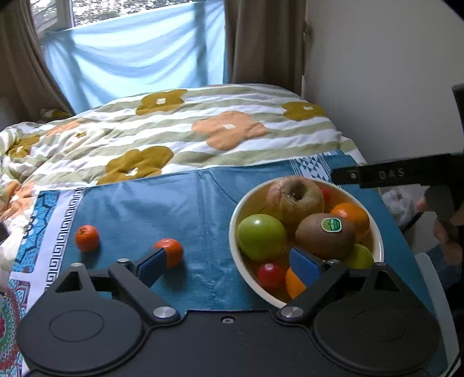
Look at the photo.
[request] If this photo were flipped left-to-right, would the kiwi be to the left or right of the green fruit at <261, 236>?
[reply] Left.
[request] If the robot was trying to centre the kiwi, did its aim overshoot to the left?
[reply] Yes.
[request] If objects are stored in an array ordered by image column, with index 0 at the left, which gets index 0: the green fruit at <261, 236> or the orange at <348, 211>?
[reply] The green fruit.
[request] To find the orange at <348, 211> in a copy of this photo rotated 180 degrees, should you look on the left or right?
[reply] Left.
